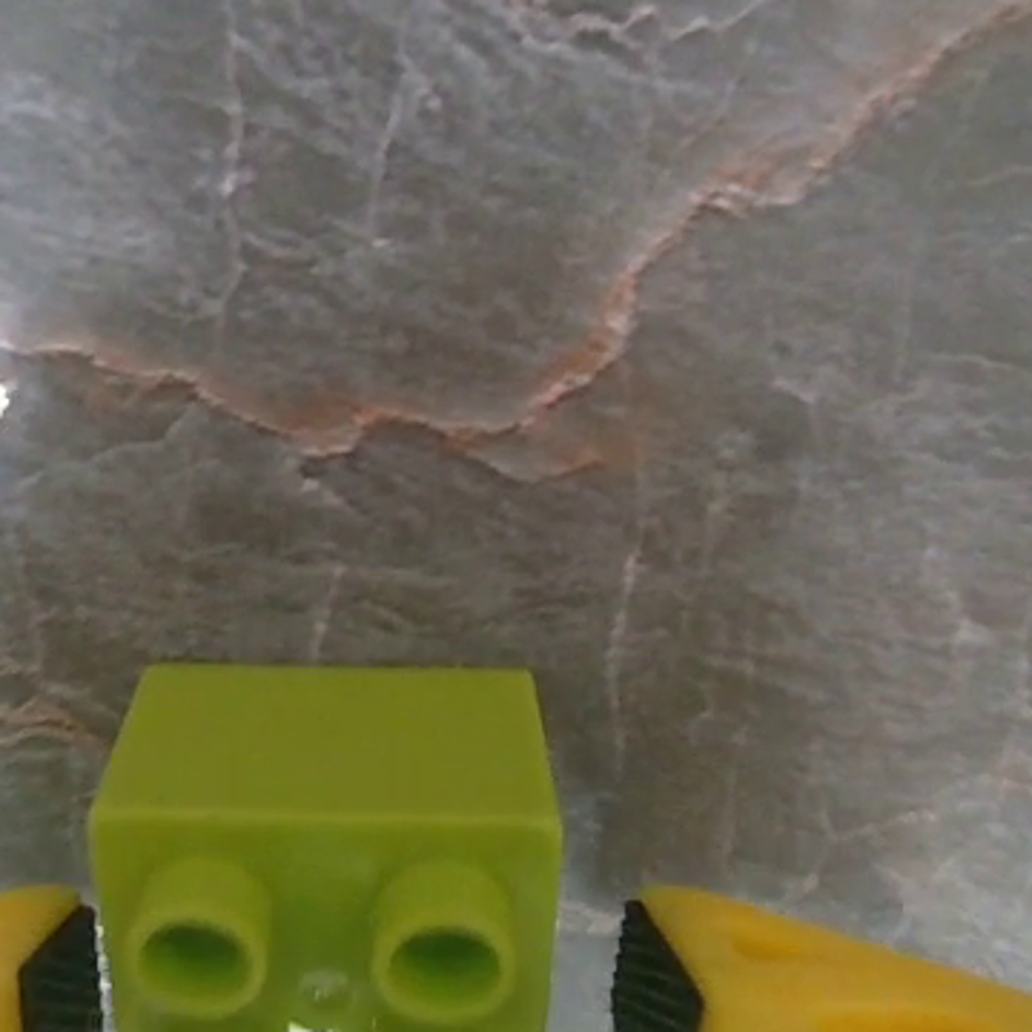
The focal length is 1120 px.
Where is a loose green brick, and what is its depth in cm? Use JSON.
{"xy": [328, 827], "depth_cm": 7.4}
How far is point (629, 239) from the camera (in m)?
0.076
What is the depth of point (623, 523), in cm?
8.5
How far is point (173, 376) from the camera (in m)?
0.081
